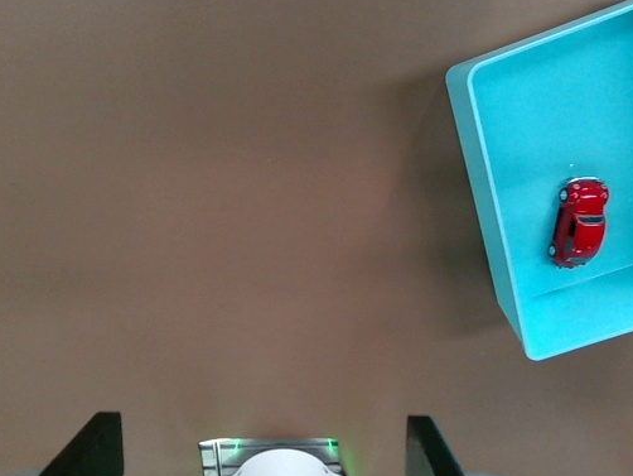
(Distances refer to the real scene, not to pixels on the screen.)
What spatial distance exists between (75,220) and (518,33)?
519 millimetres

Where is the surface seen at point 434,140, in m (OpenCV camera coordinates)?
(0.128, -0.106, 0.540)

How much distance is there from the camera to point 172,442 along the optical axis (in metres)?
0.68

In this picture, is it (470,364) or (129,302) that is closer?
(129,302)

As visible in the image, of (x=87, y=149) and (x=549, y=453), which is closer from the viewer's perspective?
(x=87, y=149)

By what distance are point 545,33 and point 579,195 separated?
0.599 ft

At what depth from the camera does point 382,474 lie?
717 millimetres

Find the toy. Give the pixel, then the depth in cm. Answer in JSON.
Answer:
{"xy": [578, 224], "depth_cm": 54.8}

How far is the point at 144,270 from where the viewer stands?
57.7cm

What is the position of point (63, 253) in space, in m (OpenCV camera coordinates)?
(-0.298, 0.018, 0.563)

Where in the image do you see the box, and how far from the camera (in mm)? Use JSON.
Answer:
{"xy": [487, 203], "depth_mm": 493}

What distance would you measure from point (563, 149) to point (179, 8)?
0.43m

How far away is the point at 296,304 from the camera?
1.987ft

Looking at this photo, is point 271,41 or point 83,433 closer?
point 83,433

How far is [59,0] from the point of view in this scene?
1.534ft

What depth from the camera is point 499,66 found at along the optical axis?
514mm

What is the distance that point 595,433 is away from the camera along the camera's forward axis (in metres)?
0.71

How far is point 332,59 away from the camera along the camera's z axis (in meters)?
0.50

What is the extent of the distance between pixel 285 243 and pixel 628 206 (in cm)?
40.5
